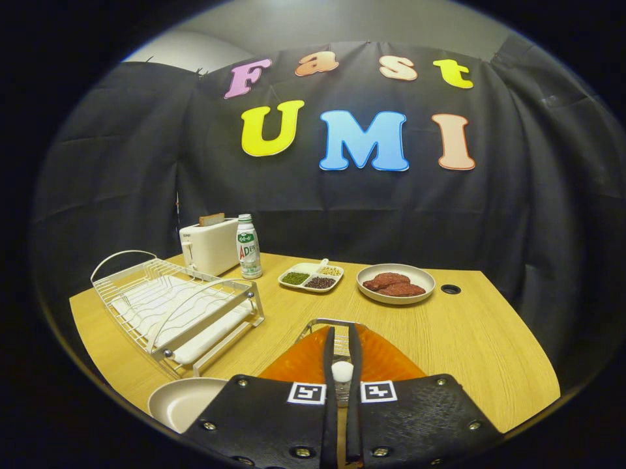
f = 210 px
[request] Could you estimate how far pixel (x=305, y=113) is from the camera? Answer in a sentence.
[reply] Along the camera's viewing axis, pixel (x=305, y=113) is 78.0 cm out.
[request] Could you estimate how far the divided tray @ (x=312, y=276) is from the camera? Answer in a sentence.
[reply] Along the camera's viewing axis, the divided tray @ (x=312, y=276) is 57.7 cm out.
[request] Could you estimate how far the white toaster @ (x=208, y=246) is from the camera? Answer in a sentence.
[reply] Along the camera's viewing axis, the white toaster @ (x=208, y=246) is 55.8 cm out.
